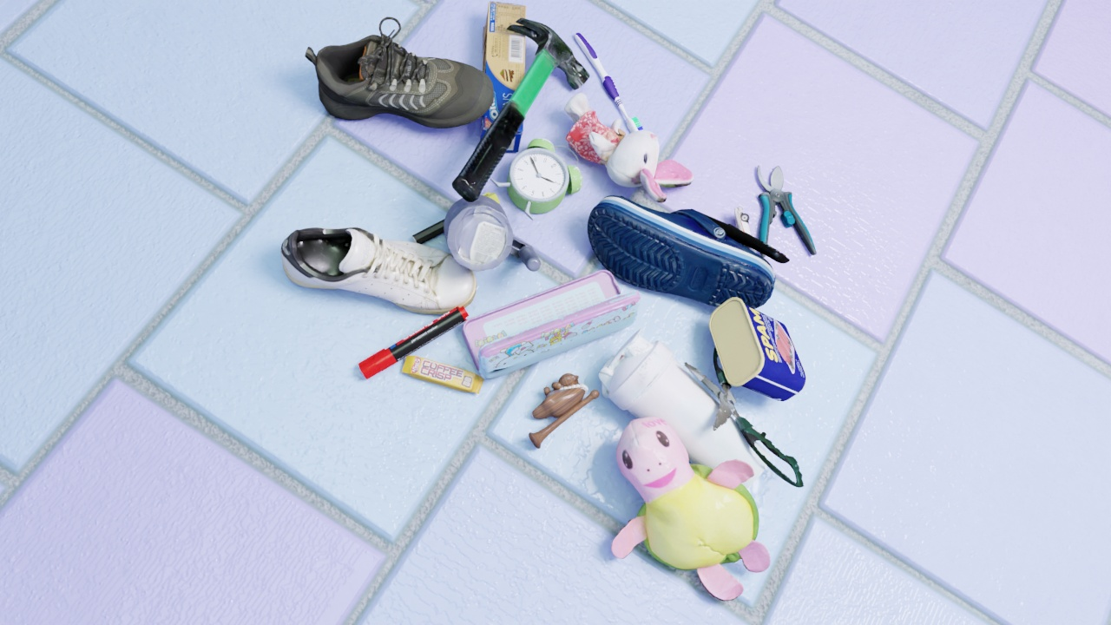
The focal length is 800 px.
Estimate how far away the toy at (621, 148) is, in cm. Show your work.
Opposite edges: (564, 108), (692, 180)
Physical span across the view: about 19.7 cm
Apparent span = sqrt((692 - 564)^2 + (180 - 108)^2) = 147 px
Depth = focal length * physical span / apparent span = 800 * 19.7 / 147 = 107.2 cm
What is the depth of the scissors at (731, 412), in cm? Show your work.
Opposite edges: (713, 363), (803, 484)
Physical span across the view: about 18.6 cm
Apparent span = sqrt((803 - 713)^2 + (484 - 363)^2) = 151 px
Depth = focal length * physical span / apparent span = 800 * 18.6 / 151 = 98.5 cm
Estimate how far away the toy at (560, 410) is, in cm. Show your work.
Opposite edges: (533, 445), (597, 390)
Physical span across the view: about 10.4 cm
Apparent span = sqrt((597 - 533)^2 + (445 - 390)^2) = 84 px
Depth = focal length * physical span / apparent span = 800 * 10.4 / 84 = 99.0 cm
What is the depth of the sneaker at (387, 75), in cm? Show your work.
Opposite edges: (315, 69), (492, 85)
Physical span across the view: about 22.5 cm
Apparent span = sqrt((492 - 315)^2 + (85 - 69)^2) = 178 px
Depth = focal length * physical span / apparent span = 800 * 22.5 / 178 = 101.1 cm
